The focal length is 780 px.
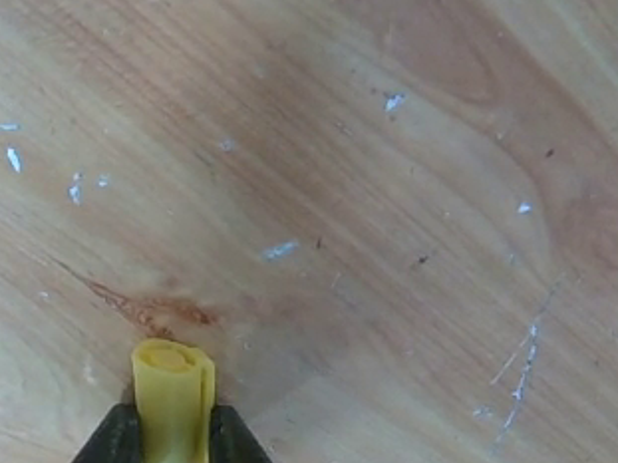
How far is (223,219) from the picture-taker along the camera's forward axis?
128 millimetres

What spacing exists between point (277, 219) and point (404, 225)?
0.021 meters

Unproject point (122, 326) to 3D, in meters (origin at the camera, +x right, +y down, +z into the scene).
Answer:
(-0.033, 0.017, 0.135)

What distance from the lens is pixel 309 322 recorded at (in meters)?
0.139

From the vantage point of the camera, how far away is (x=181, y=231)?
0.419ft

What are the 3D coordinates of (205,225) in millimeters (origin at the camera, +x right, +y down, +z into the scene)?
(-17, -1, 128)

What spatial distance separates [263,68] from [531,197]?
0.049 meters

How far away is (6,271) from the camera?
0.127 meters

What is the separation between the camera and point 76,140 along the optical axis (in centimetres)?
11.8

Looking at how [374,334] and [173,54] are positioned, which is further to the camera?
[374,334]

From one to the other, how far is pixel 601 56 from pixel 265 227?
2.17 inches

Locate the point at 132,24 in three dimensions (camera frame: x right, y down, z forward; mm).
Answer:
(-25, -29, 112)

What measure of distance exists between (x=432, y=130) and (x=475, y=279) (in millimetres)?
29

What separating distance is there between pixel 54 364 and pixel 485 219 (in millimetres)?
80

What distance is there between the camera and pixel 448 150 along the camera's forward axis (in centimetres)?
12.7

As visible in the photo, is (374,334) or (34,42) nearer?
(34,42)

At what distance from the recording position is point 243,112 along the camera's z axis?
0.120 meters

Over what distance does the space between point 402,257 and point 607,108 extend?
0.038 meters

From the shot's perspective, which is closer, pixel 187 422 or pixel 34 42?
pixel 34 42

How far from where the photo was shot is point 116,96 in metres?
0.116

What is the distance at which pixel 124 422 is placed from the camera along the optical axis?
0.420 feet
